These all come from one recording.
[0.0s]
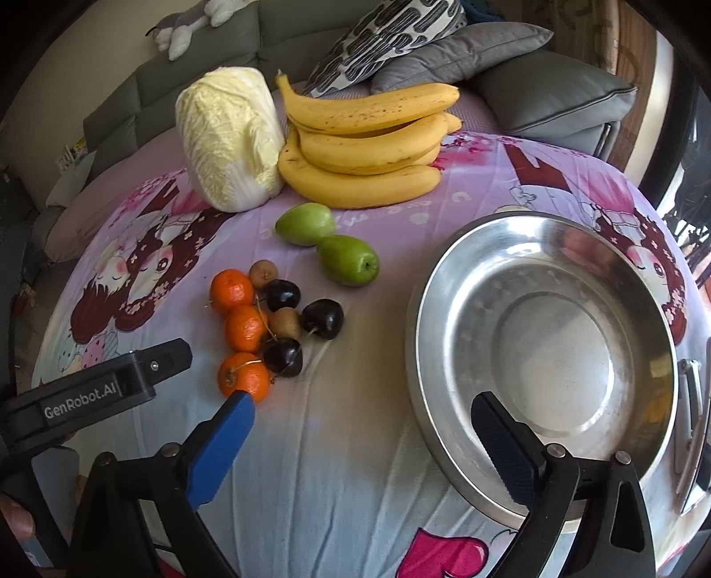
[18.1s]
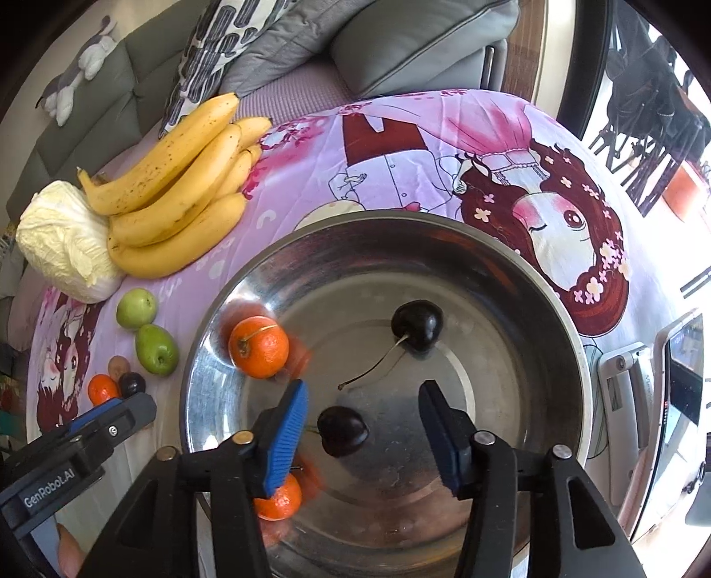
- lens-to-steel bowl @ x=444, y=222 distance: 0.148 meters
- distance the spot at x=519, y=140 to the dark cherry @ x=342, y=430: 0.304 meters
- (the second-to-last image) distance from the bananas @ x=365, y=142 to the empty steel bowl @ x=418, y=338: 0.188 meters
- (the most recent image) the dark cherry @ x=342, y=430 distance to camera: 0.130 meters
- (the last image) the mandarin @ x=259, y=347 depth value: 0.145 meters
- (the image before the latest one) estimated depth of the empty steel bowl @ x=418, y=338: 0.152 meters
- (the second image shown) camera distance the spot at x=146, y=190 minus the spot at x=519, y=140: -0.037 meters
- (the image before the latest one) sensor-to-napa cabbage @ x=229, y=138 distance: 0.185 meters
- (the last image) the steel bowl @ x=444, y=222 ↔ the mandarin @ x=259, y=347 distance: 0.128 meters
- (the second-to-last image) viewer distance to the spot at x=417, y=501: 0.127 meters
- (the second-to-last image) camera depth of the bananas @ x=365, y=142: 0.220 meters
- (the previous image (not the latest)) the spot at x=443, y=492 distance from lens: 0.128 meters
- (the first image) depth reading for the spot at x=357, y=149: 0.219 meters
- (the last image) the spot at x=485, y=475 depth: 0.062 meters
